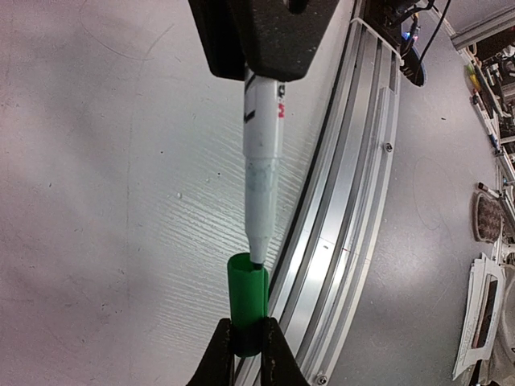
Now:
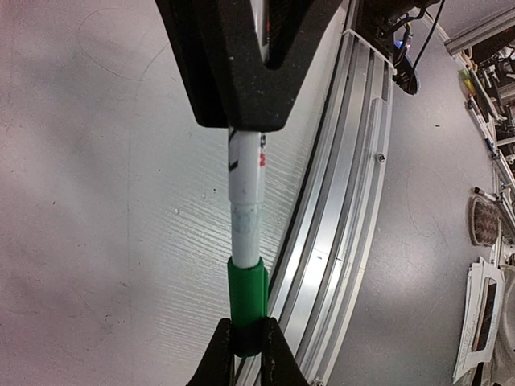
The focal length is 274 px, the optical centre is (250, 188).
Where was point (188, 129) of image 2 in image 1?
[193, 111]
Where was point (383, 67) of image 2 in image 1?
[390, 57]
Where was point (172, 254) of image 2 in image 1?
[173, 240]
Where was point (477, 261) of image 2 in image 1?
[480, 257]
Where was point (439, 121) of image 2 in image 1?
[445, 114]
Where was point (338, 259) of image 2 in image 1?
[344, 249]
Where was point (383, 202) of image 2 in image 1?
[390, 192]
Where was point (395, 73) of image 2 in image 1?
[402, 64]
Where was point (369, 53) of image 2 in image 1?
[377, 42]
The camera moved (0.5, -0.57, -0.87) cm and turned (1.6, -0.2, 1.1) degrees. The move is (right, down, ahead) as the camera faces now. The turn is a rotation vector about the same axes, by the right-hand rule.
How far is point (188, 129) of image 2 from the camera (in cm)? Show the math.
In image 1: (193, 111)
Lens distortion: small
Without the rotation = (193, 111) rotated by (-1.6, 0.2, -1.1) degrees = (193, 120)
Shift in y = 120 - 129 = -9 px, too small to triangulate
Depth by eye: about 21.4 cm
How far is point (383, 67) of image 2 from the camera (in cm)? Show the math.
In image 1: (390, 57)
Lens distortion: too large to triangulate
Depth by eye: about 32.7 cm
